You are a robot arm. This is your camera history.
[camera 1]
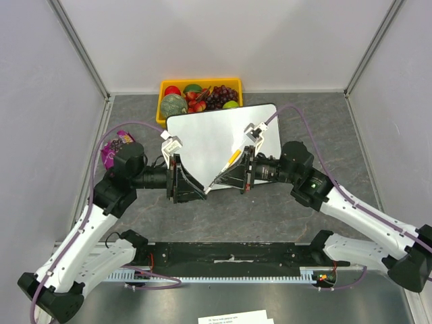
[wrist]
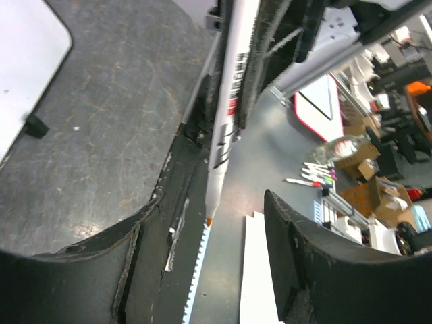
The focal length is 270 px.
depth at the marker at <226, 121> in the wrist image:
133 mm
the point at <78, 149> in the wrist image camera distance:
391 mm
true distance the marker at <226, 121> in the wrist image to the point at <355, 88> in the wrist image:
1429 mm
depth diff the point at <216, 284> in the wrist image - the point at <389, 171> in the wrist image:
-2493 mm
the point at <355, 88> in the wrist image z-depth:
1335 mm
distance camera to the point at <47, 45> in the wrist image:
368 mm
